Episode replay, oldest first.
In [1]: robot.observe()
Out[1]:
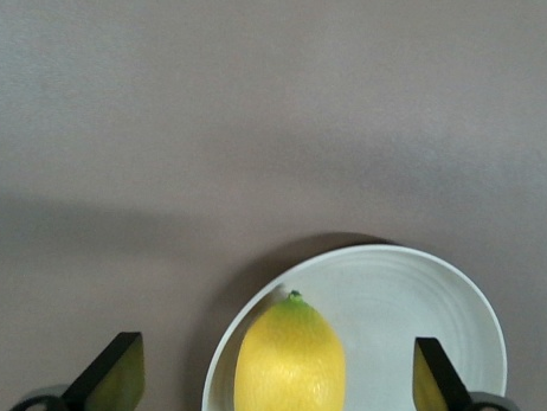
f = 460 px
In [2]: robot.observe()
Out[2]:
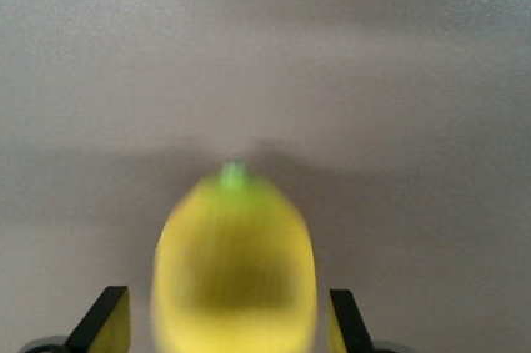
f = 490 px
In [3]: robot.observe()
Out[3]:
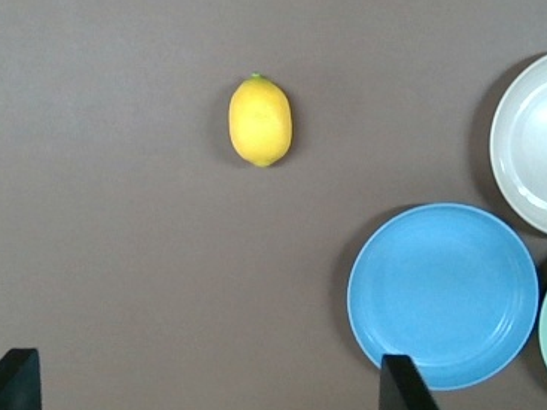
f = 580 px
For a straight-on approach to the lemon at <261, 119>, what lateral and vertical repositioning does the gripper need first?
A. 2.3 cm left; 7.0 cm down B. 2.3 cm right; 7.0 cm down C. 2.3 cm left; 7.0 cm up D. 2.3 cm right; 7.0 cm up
D. 2.3 cm right; 7.0 cm up
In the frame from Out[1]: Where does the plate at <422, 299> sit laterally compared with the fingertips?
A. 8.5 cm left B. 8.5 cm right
B. 8.5 cm right
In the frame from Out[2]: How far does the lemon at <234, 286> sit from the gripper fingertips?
1.5 cm
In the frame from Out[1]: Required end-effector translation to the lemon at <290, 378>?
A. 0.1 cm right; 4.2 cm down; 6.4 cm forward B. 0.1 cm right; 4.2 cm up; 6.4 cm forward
A. 0.1 cm right; 4.2 cm down; 6.4 cm forward
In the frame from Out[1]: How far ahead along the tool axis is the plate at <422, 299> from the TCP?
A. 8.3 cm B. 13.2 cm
B. 13.2 cm
